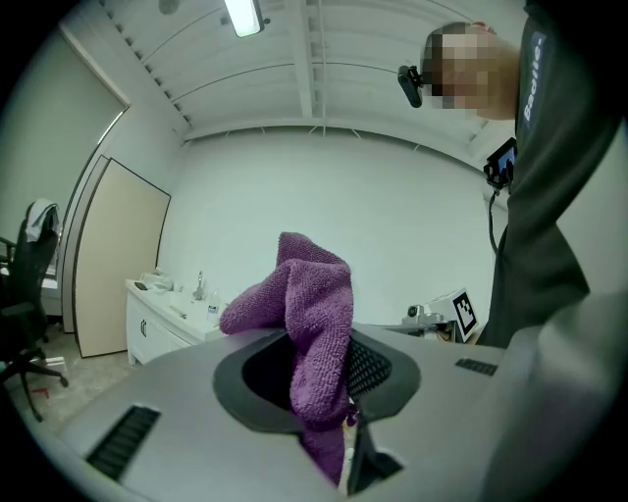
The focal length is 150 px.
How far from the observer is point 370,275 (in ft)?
3.660

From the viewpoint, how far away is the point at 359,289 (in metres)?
1.099

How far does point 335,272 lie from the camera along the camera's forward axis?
0.097 m

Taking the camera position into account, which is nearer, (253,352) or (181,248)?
(253,352)

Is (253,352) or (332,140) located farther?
(332,140)

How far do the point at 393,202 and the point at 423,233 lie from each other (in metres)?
0.389

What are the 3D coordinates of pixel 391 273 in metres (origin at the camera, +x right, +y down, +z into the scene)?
(0.611, 0.180, 1.108)

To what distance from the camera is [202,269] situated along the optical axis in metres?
1.204

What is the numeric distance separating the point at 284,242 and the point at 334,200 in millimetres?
1234

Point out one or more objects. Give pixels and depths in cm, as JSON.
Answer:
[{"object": "cloth", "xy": [308, 337], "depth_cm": 7.7}]

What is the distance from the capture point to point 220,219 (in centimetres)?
129.5

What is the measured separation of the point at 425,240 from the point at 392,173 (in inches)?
28.87

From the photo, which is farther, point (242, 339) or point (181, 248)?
point (181, 248)

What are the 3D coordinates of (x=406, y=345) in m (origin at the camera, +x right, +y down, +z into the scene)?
(0.047, 0.049, 0.061)

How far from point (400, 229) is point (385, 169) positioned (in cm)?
65.2

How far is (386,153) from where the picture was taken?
133.1 cm

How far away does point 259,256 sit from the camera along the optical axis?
119.6cm

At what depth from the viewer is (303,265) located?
9.4 centimetres
